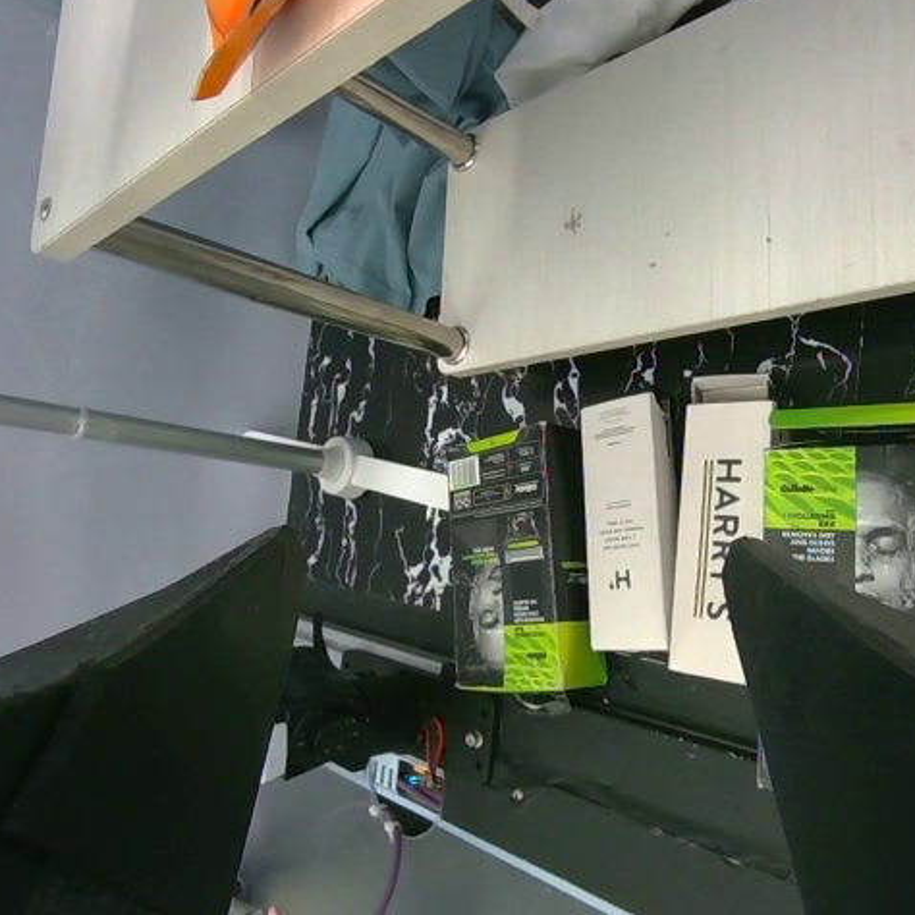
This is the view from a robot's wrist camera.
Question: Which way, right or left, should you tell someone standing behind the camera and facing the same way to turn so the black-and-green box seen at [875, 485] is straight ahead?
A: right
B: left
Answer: A

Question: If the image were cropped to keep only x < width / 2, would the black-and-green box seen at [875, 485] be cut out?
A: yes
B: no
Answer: A

